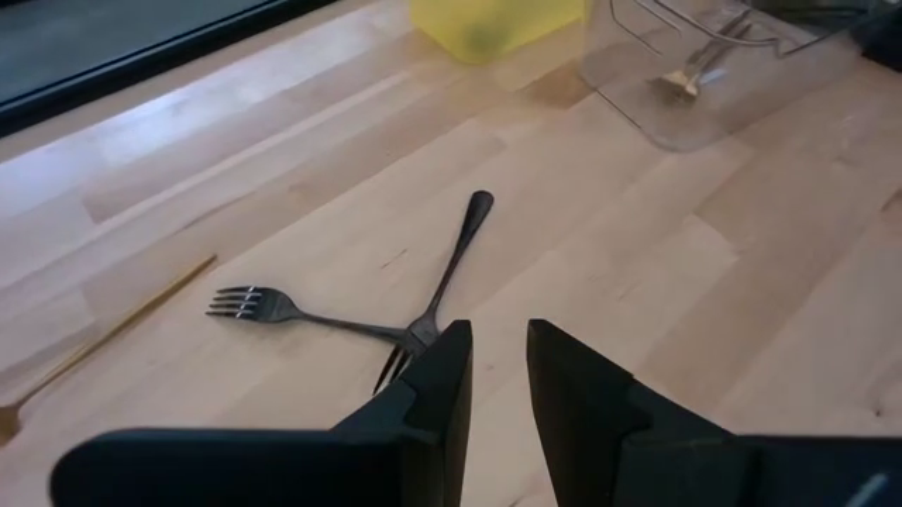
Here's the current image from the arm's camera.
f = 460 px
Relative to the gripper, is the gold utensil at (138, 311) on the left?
Yes

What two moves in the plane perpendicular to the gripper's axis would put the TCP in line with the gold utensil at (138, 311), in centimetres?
left by 22.1 / down by 8.1

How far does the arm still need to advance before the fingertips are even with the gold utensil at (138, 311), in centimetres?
17.3

